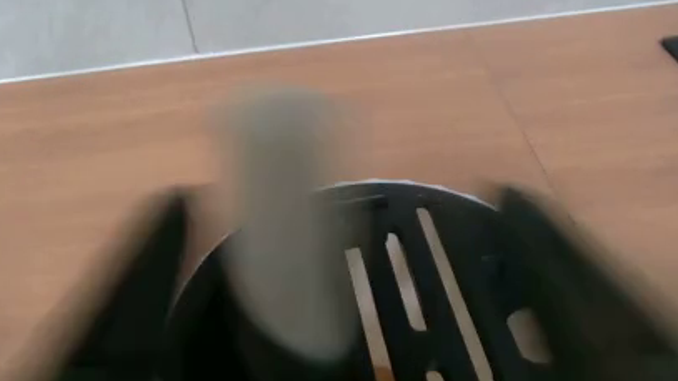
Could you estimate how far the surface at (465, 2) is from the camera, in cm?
61.8 centimetres.

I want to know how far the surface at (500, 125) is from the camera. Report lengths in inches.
20.8 inches.

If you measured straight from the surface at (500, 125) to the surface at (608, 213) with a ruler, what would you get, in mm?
131 millimetres.

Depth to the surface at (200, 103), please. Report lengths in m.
0.547 metres.

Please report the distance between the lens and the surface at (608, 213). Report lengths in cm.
45.0 centimetres.

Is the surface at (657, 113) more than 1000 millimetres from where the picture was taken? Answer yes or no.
No.

